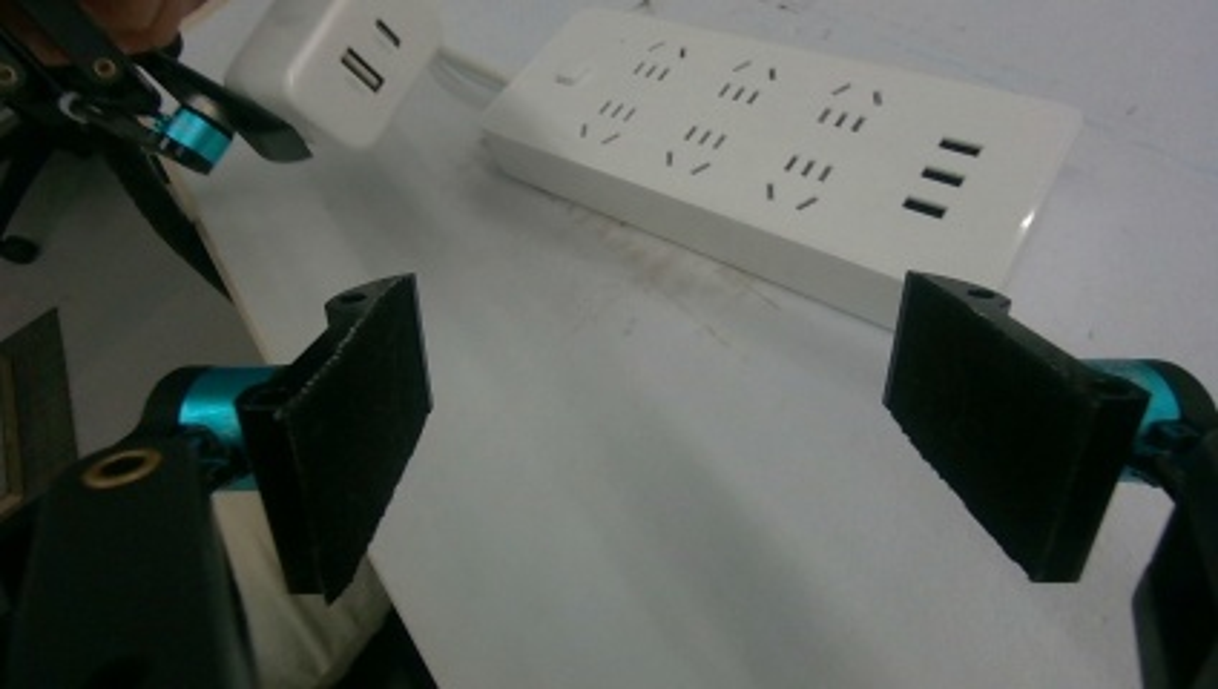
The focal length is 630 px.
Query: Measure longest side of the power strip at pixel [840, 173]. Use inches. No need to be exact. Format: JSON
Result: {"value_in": 8}
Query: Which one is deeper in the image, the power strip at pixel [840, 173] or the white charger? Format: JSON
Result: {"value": "power strip"}
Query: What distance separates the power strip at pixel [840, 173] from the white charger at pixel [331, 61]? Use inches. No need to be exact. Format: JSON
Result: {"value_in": 6}
